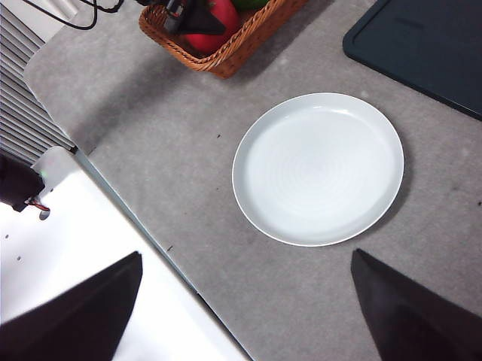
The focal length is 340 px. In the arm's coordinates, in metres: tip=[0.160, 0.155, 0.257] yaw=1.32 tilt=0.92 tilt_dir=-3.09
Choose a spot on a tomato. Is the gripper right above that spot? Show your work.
Tomato: at (227, 18)
Where the gripper would land: (337, 325)
Gap right in the picture: about -0.097 m
Gap up in the picture: about 0.388 m
Picture right, in the arm's axes = (cos(yaw), sin(yaw)) = (cos(1.32), sin(1.32)) = (0.248, 0.969)
Picture up, in the arm's axes = (-sin(yaw), cos(yaw)) = (-0.969, 0.248)
Move = gap right * picture right + gap up * picture up = -0.097 * (0.248, 0.969) + 0.388 * (-0.969, 0.248) = (-0.400, 0.002) m
Goal = tip + move = (0.160, 0.155) + (-0.400, 0.002) = (-0.240, 0.157) m
Distance to move = sqrt((-0.400)^2 + 0.002^2) = 0.400 m
Lined up (within 0.02 m)? 0.400 >= 0.02, so no
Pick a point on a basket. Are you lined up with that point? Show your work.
Basket: at (249, 41)
Where the gripper would land: (337, 325)
Gap right in the picture: about -0.070 m
Gap up in the picture: about 0.352 m
Picture right, in the arm's axes = (cos(yaw), sin(yaw)) = (cos(1.32), sin(1.32)) = (0.248, 0.969)
Picture up, in the arm's axes = (-sin(yaw), cos(yaw)) = (-0.969, 0.248)
Move = gap right * picture right + gap up * picture up = -0.070 * (0.248, 0.969) + 0.352 * (-0.969, 0.248) = (-0.358, 0.019) m
Goal = tip + move = (0.160, 0.155) + (-0.358, 0.019) = (-0.198, 0.174) m
Distance to move = sqrt((-0.358)^2 + 0.019^2) = 0.359 m
Lined up (within 0.02 m)? 0.359 >= 0.02, so no
